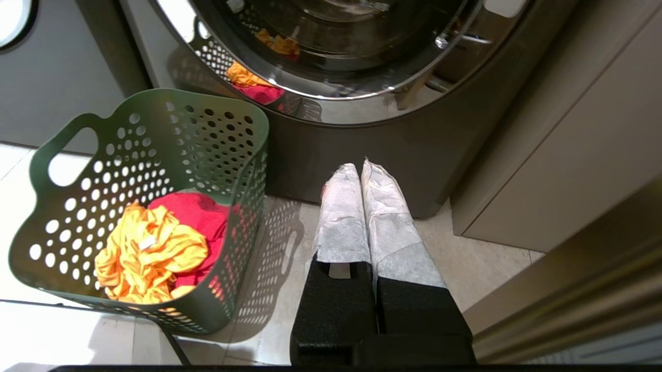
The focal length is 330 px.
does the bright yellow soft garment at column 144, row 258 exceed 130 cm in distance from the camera No.
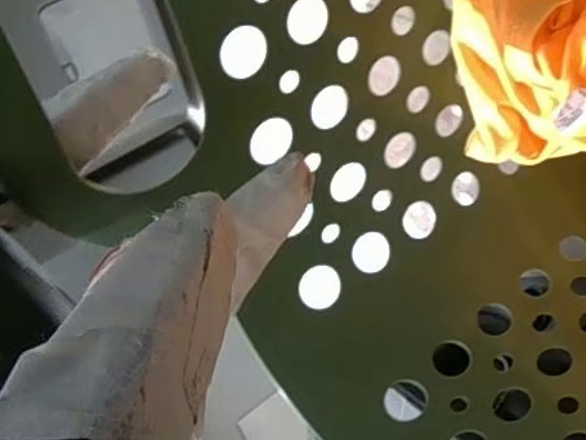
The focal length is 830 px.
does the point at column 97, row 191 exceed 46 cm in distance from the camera No.
